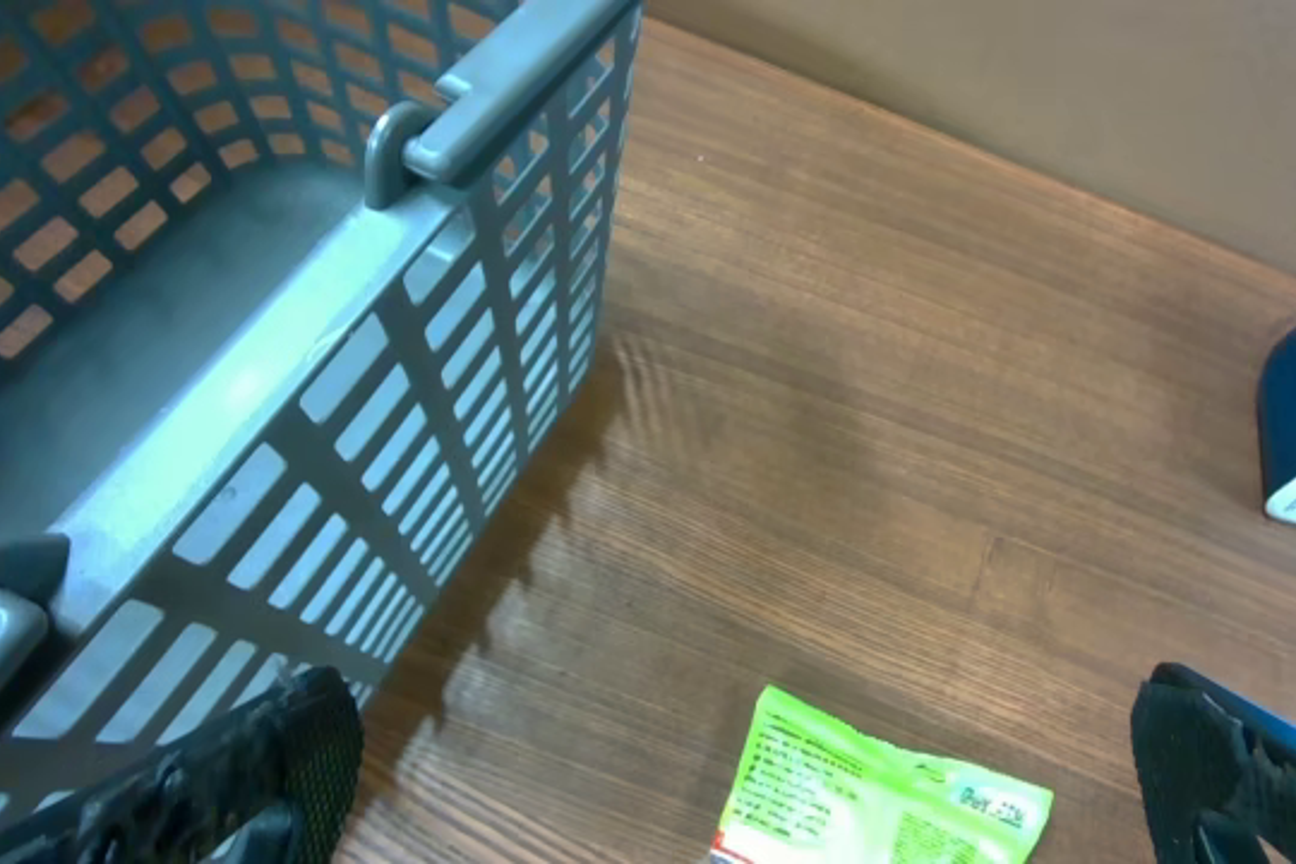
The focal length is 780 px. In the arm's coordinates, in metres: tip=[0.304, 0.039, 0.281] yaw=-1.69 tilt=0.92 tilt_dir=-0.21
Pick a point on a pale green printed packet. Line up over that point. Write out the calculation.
Pale green printed packet: pixel (841, 800)
Spot straight below the gripper: (665, 789)
Gap right in the picture ≈ 0.076 m
Gap up in the picture ≈ -0.004 m
Picture right, in the arm's axes = (cos(yaw), sin(yaw)) = (cos(-1.69), sin(-1.69)) = (-0.119, -0.993)
Picture up, in the arm's axes = (-sin(yaw), cos(yaw)) = (0.993, -0.119)
Move = gap right × picture right + gap up × picture up = 0.076 × (-0.119, -0.993) + (-0.004) × (0.993, -0.119) = (-0.013, -0.075) m
New position = tip + move = (0.304, 0.039) + (-0.013, -0.075) = (0.291, -0.036) m
Length of the move = √((-0.013)² + (-0.075)²) = 0.076 m
Lined up to begin with (within 0.02 m)? 0.076 ≥ 0.02, so no
